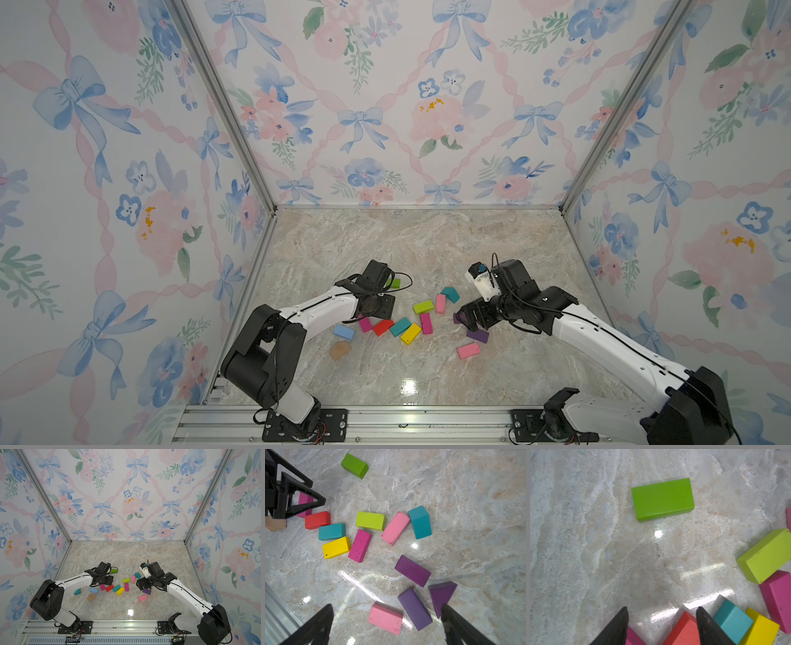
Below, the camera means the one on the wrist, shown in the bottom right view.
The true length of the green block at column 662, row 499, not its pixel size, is 6 centimetres.
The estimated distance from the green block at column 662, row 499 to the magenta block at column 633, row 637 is 14 centimetres.
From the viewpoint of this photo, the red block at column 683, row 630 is 11 centimetres away.
